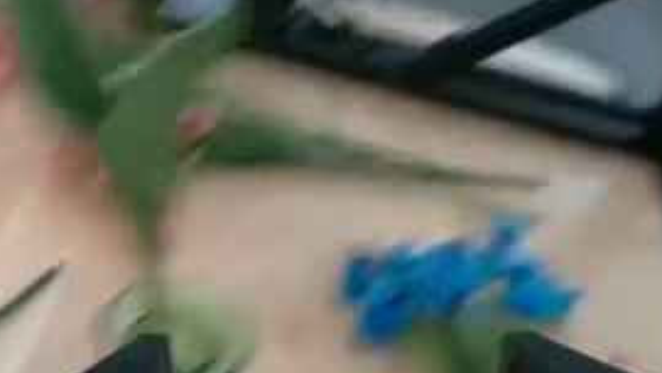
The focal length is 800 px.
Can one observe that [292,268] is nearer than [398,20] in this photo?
Yes

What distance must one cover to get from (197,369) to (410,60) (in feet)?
1.647

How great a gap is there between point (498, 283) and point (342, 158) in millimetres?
161

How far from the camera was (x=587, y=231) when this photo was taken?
0.627m

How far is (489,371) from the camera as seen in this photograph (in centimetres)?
44.9

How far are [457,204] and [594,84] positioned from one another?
0.944 feet

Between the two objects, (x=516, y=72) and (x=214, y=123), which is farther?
(x=516, y=72)

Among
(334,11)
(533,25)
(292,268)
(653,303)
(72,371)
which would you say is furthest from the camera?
(334,11)

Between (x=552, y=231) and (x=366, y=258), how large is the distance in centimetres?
18.1

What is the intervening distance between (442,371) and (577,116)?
36.7 centimetres

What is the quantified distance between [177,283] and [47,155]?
5.51 inches

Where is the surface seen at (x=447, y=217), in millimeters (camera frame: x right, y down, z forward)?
(84, 23, 593)

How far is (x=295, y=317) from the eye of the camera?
1.544 feet

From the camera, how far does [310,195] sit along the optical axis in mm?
570

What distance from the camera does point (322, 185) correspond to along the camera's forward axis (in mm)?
582

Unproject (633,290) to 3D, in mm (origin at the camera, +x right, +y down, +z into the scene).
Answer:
(215, 75, 583)

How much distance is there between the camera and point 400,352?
0.471 m

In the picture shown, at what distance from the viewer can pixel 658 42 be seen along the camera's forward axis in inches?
133.81

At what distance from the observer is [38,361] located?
0.394 metres

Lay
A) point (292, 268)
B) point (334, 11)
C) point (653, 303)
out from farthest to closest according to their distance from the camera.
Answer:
point (334, 11), point (653, 303), point (292, 268)

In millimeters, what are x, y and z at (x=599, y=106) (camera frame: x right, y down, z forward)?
(245, -72, 762)

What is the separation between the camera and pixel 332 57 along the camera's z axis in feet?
2.301
